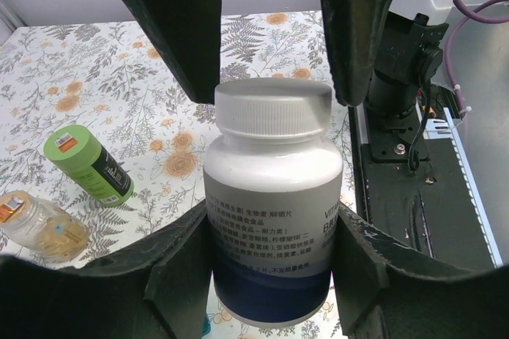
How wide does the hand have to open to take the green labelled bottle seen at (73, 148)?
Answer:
Roughly 5 cm.
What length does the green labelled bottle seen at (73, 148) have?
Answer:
Roughly 11 cm.
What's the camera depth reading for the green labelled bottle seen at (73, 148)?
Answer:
Roughly 33 cm.
